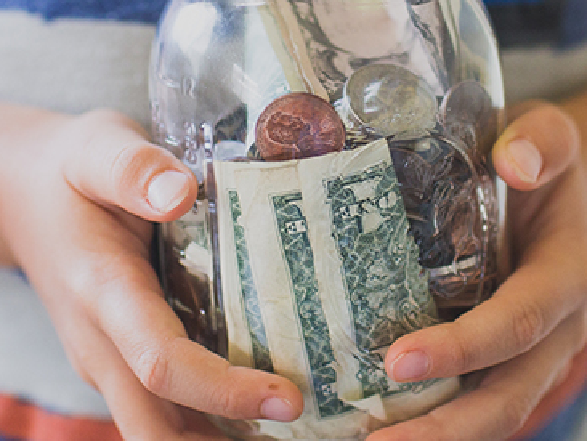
Measured point to point, the green dollar bill near (x=377, y=270) and the surface at (x=348, y=172) are 27 millimetres apart.
The distance from the camera to the surface at (x=348, y=172) is 294 millimetres.
As the crow flies, the surface at (x=371, y=7) to the surface at (x=98, y=8) is 118 millimetres.
Of the surface at (x=98, y=8) and the green dollar bill near (x=377, y=270), nearest the camera position is the green dollar bill near (x=377, y=270).
